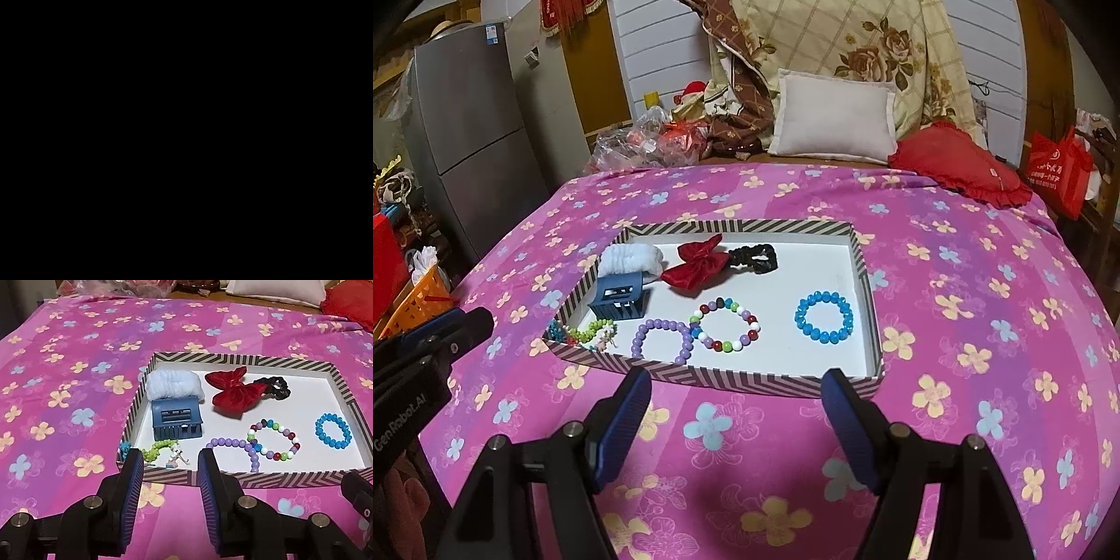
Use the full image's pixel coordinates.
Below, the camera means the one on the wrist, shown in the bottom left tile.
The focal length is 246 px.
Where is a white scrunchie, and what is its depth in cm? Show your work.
Pixel: (174, 384)
Opposite edges: (145, 385), (201, 383)
Size in the image = sqrt((201 - 145)^2 + (385 - 383)^2) = 56 px
Actual size ≈ 8.1 cm
Distance = focal length * actual size / size in the image = 246 * 8.1 / 56 = 35.6 cm
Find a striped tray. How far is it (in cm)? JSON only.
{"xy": [348, 404], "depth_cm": 31.5}
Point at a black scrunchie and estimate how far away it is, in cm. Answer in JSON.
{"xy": [275, 388], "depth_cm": 35.7}
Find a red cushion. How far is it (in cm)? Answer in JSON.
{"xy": [371, 312], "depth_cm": 58.1}
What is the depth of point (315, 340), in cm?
50.8
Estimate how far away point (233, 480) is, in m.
0.094
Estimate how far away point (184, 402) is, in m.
0.331
